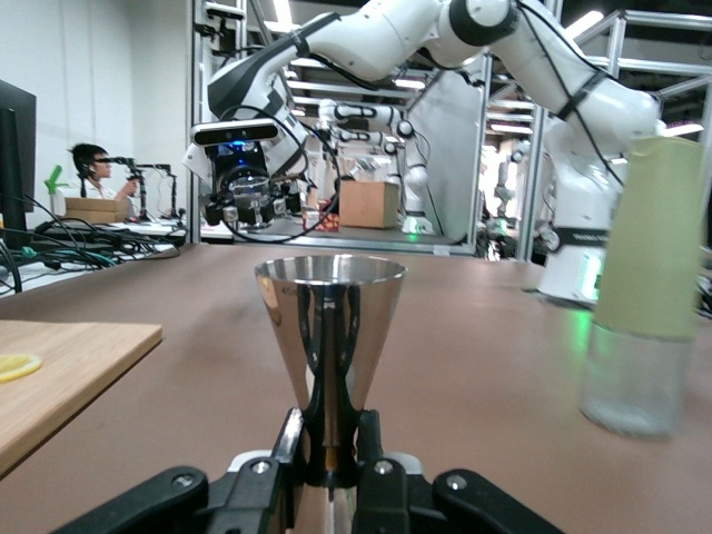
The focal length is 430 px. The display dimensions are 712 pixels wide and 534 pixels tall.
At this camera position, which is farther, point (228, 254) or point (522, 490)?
point (228, 254)

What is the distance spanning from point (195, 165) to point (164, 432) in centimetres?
38.2

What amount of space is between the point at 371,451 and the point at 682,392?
33.5 cm

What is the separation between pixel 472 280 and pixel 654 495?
813 millimetres

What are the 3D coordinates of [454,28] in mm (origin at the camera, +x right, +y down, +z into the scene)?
(144, -372, 654)

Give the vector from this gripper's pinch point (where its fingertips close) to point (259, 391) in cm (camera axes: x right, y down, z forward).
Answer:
(-8.0, 4.5, 22.3)

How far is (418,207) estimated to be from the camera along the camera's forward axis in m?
2.776

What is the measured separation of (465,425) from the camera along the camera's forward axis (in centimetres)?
34.7

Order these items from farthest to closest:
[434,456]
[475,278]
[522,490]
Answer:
[475,278]
[434,456]
[522,490]

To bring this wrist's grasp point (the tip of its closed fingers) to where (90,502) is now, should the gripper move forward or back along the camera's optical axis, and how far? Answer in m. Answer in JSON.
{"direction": "forward", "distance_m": 0.071}

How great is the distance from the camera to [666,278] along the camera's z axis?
0.321 m

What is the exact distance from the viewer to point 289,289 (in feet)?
0.357

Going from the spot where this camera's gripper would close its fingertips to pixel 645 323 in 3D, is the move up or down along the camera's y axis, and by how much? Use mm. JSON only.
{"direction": "up", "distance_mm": 23}

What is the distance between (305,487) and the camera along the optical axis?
0.131 meters

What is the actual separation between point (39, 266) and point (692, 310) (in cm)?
115.2

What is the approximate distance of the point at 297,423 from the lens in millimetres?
148

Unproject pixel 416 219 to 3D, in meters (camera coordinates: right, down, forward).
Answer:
(0.364, -0.335, 2.773)

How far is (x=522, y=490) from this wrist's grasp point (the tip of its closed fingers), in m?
0.171

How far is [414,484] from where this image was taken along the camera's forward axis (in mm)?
118

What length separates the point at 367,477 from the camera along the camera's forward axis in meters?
0.113

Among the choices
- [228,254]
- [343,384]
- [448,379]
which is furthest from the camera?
[228,254]

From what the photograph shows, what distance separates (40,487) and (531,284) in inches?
40.97

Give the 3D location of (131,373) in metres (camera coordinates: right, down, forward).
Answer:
(-0.216, 0.096, 0.405)

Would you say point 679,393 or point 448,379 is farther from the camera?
point 448,379

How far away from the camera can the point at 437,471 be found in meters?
0.283

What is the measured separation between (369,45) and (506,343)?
479 mm

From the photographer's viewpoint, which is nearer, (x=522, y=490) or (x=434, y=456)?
(x=522, y=490)
